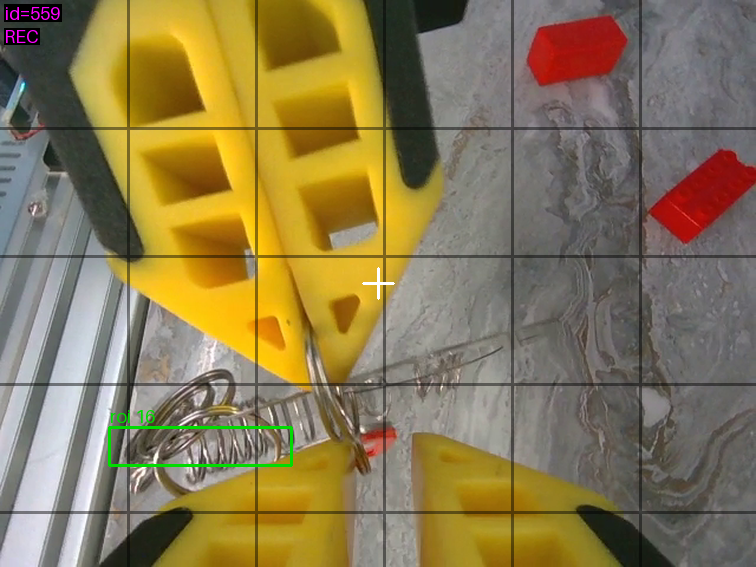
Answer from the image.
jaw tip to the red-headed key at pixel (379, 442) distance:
15.5 centimeters.
